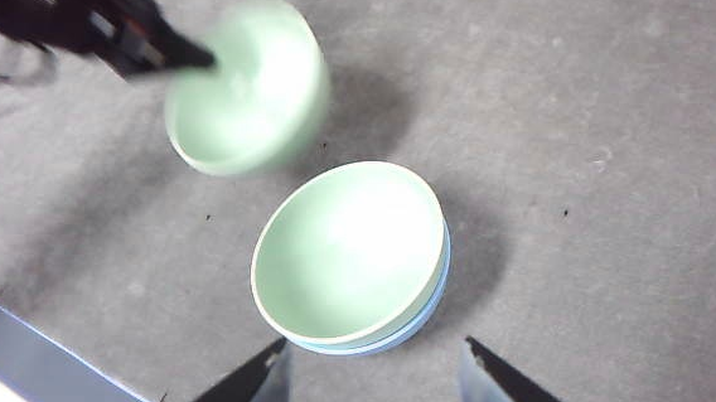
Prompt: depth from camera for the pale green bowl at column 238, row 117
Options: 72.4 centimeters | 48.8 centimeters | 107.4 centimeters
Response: 48.8 centimeters

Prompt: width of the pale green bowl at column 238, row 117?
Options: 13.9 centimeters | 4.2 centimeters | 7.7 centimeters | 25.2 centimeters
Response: 13.9 centimeters

